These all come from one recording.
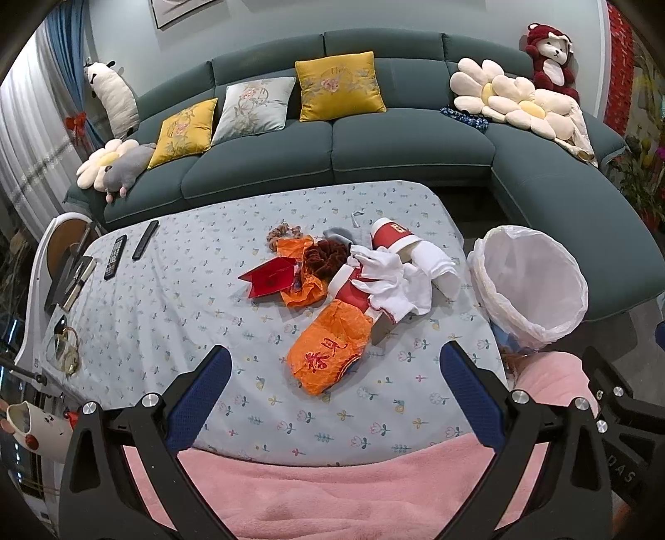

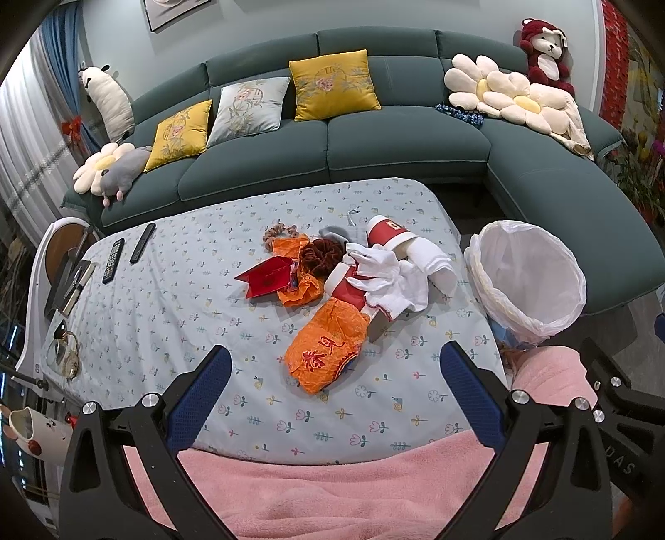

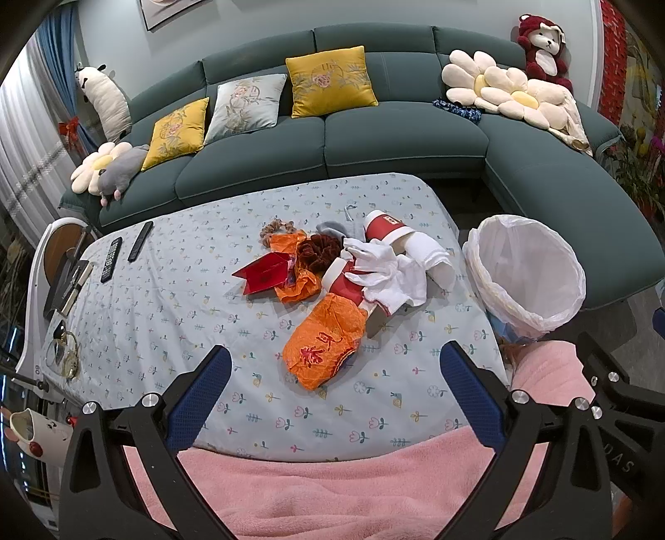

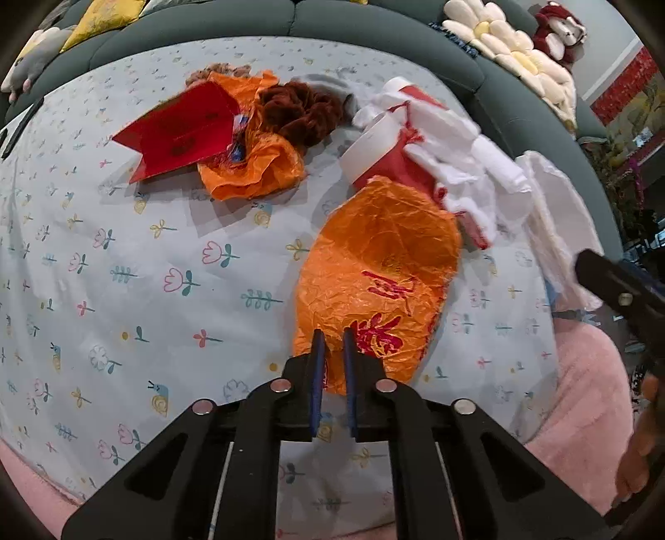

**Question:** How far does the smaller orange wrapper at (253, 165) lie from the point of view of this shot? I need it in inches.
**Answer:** 6.1in

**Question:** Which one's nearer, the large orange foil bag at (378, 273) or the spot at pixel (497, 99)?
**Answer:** the large orange foil bag at (378, 273)

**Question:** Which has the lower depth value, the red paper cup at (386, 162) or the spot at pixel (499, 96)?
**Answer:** the red paper cup at (386, 162)

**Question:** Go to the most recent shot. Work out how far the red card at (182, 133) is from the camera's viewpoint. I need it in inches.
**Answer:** 5.9in

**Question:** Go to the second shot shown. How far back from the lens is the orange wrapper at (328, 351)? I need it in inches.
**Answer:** 12.9in

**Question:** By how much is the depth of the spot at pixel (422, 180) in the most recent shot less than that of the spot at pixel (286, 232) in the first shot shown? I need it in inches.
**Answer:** 15.1in

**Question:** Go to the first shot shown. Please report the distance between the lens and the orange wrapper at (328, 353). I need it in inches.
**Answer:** 12.8in

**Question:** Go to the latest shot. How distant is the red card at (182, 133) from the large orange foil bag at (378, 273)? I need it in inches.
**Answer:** 7.0in

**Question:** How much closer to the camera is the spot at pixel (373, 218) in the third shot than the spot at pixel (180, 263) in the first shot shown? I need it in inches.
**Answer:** 2.7in

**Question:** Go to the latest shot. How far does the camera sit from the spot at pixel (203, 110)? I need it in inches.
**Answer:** 5.5in

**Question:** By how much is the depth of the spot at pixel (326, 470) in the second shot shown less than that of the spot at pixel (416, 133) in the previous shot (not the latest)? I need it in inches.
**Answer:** 25.0in

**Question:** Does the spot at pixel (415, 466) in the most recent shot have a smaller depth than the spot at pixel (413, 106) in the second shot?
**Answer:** yes

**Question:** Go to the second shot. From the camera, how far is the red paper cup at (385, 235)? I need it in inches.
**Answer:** 17.2in

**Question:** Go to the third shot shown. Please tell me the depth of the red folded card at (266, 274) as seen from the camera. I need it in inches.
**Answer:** 17.1in

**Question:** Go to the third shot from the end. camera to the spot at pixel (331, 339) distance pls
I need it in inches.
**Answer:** 13.7in

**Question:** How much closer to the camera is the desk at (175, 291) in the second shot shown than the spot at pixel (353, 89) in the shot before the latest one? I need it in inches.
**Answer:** 21.6in

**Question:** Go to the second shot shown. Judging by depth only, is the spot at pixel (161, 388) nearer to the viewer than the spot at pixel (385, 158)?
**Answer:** yes

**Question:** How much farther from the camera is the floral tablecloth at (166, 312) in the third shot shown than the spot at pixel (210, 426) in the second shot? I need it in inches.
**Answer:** 5.4in

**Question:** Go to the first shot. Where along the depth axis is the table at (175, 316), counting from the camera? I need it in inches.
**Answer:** 16.8in

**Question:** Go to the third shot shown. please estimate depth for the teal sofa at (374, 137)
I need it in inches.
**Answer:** 35.3in

